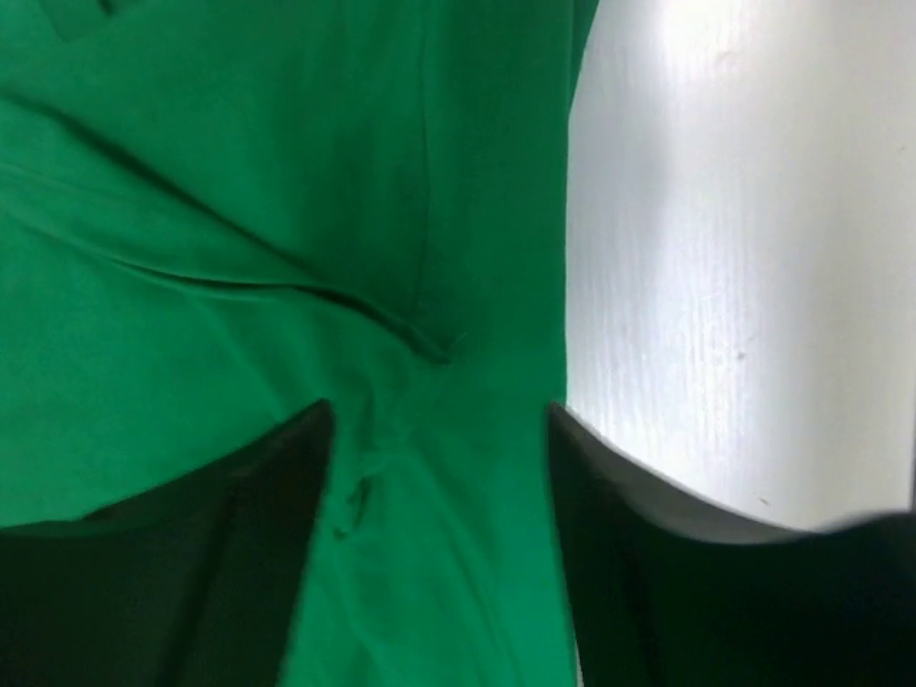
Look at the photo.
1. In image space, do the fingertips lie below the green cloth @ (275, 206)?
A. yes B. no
A
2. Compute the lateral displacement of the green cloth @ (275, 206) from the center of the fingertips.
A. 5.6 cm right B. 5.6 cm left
B
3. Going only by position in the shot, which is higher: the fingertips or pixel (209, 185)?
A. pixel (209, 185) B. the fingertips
A
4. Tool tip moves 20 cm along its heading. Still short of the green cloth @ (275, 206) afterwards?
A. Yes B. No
B
